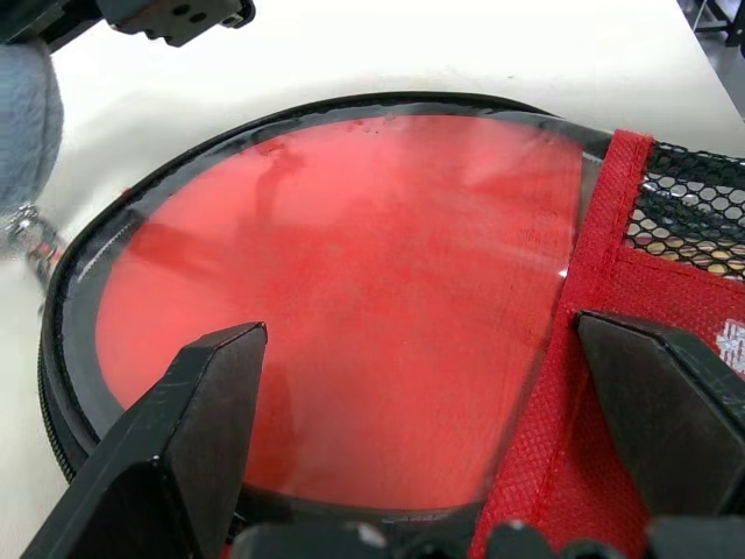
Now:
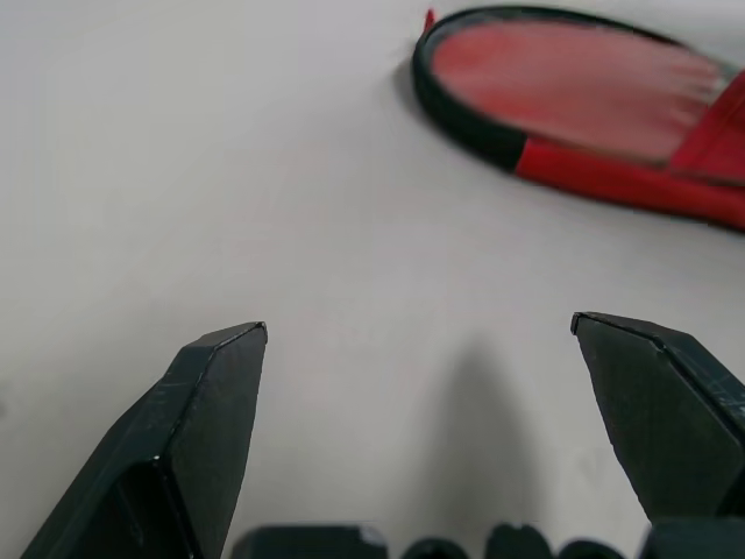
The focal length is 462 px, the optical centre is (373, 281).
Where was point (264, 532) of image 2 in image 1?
on the gripper
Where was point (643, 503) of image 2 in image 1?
on the gripper
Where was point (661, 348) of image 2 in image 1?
on the gripper
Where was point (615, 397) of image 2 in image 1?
on the gripper
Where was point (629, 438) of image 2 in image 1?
on the gripper
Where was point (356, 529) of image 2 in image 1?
on the gripper
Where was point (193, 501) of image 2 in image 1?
on the gripper
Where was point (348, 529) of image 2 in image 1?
on the gripper
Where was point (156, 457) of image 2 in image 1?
on the gripper
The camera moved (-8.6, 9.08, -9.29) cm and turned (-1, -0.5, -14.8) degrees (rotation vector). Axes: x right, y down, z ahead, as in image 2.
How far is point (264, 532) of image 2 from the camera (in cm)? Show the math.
In image 1: it moves with the camera, so can't triangulate
Depth by eye ~ 5.1 cm
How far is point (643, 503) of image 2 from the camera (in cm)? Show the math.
In image 1: it moves with the camera, so can't triangulate
Depth by eye ~ 7.8 cm
